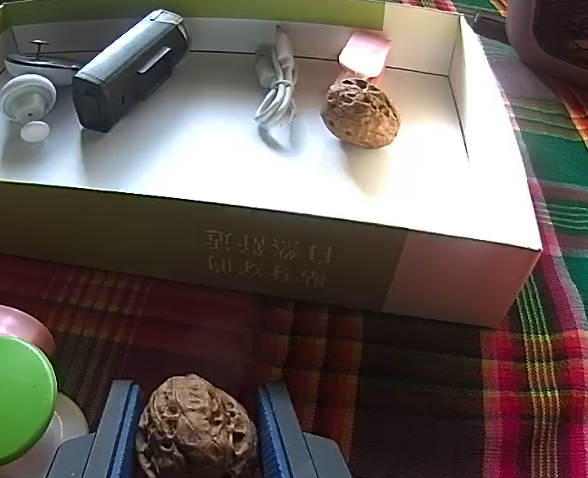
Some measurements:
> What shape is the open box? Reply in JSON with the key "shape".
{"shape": "rectangular"}
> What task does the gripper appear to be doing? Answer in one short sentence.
It seems to be moving walnuts into or out of the box.
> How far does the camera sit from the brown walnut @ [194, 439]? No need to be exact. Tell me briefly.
The estimated depth of the brown walnut @ [194, 439] from the camera is 0.10 meters.
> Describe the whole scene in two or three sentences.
A gripper holds a walnut above a plaid cloth in front of an open, shallow box. Inside the box are another walnut, a coiled white cable, a dark grey device, a pink item and some white plastic items. A round bright green object sits at the left edge of the view.
